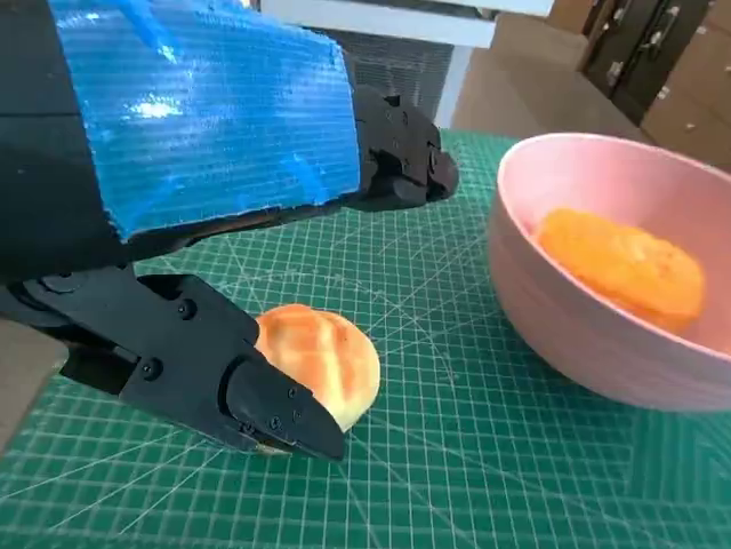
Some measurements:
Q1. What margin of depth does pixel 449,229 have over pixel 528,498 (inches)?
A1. 5.9 in

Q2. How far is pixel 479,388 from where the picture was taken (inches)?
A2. 10.2 in

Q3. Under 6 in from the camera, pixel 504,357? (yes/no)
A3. no

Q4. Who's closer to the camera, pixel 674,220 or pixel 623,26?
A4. pixel 674,220

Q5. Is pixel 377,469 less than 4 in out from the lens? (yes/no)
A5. no

